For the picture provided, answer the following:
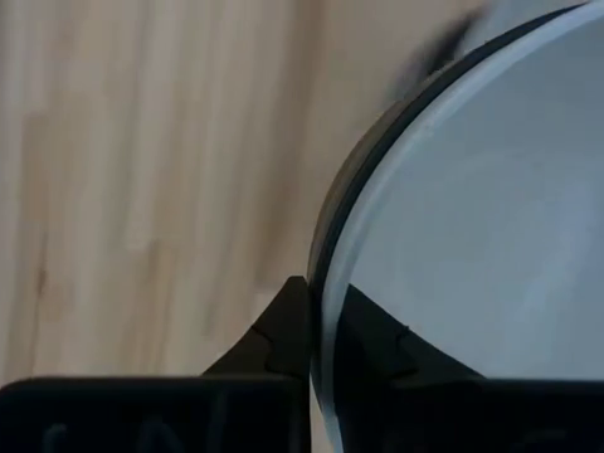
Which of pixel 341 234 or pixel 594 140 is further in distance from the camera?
pixel 594 140

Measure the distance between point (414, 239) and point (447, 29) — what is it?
1.008 ft

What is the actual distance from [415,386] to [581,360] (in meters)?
0.12

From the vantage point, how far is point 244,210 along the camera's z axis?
0.35m

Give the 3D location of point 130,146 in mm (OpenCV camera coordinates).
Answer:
(-147, -68, 341)

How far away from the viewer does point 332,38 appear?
349mm

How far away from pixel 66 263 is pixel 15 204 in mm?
65

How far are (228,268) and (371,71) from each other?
0.695 feet

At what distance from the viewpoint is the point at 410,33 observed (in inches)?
13.95

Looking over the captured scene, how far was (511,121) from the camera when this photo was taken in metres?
0.11

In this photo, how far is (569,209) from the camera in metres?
0.13

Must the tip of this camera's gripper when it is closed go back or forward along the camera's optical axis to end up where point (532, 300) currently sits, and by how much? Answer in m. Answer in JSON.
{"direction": "forward", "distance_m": 0.027}

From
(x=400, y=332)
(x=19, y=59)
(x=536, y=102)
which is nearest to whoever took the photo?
(x=400, y=332)

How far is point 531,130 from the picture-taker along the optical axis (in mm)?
114

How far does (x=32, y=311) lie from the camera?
1.133 feet

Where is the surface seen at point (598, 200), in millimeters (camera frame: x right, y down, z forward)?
(92, -8, 129)

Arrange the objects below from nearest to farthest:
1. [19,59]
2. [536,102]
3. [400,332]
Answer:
[400,332]
[536,102]
[19,59]

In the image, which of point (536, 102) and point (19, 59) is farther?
point (19, 59)

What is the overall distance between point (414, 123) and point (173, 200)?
0.978 ft

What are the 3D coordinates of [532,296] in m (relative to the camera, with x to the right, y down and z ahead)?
(0.076, 0.023, 0.136)

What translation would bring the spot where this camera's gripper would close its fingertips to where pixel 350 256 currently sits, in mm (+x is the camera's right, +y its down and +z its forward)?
(4, -14, -23)

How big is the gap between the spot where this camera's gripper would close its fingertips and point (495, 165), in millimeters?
62

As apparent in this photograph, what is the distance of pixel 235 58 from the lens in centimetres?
34.3

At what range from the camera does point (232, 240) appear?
0.35 metres

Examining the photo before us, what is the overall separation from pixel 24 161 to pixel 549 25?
38.1 cm

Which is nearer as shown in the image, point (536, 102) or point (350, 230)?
point (350, 230)

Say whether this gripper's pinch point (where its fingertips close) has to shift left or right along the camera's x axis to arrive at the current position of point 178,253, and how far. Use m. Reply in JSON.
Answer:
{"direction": "left", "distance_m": 0.114}
